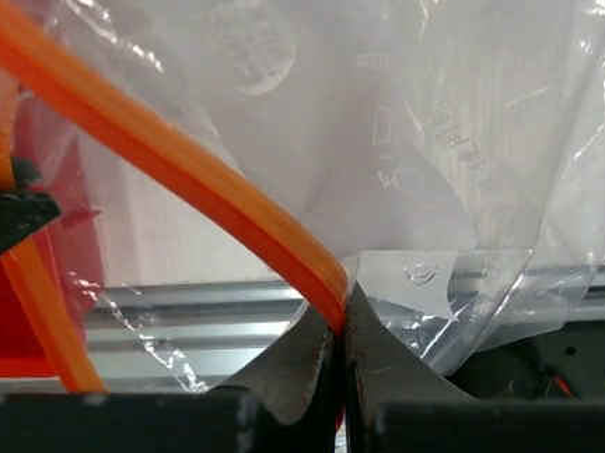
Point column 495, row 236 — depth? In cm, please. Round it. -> 33 centimeters
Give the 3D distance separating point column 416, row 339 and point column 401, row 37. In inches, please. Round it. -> 7 inches
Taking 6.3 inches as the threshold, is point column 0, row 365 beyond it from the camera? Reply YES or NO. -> YES
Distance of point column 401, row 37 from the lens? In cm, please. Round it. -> 31 centimeters
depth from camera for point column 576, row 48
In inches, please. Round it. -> 12 inches
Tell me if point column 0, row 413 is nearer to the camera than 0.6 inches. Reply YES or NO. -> NO
